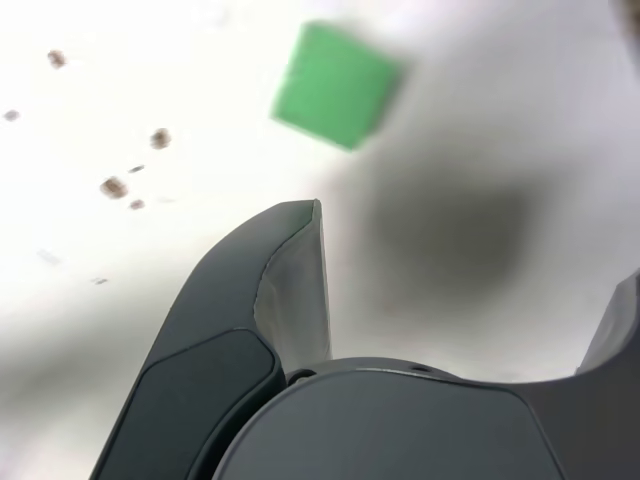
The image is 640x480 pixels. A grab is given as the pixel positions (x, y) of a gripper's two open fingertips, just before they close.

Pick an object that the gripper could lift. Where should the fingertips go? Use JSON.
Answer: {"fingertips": [[266, 56], [385, 112]]}

